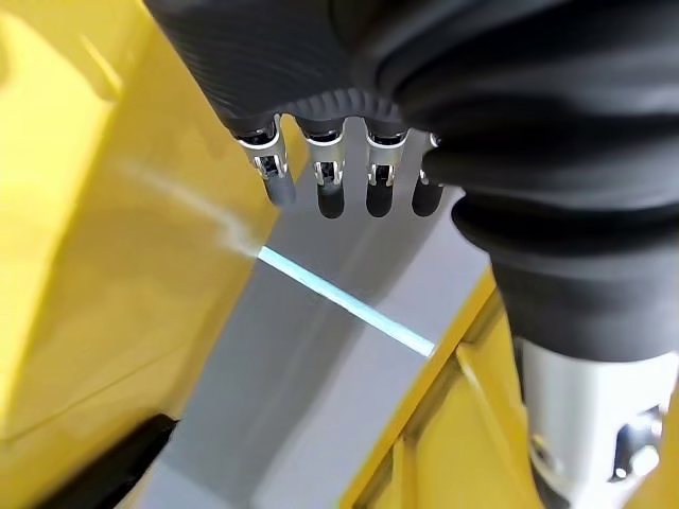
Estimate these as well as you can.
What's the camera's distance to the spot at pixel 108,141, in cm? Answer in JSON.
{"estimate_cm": 15.0}

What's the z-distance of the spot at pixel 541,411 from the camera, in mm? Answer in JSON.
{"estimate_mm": 67}

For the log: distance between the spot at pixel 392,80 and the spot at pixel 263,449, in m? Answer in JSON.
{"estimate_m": 0.851}

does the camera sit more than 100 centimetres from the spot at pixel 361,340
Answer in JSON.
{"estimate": false}

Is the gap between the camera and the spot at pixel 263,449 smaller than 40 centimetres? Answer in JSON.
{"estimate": false}

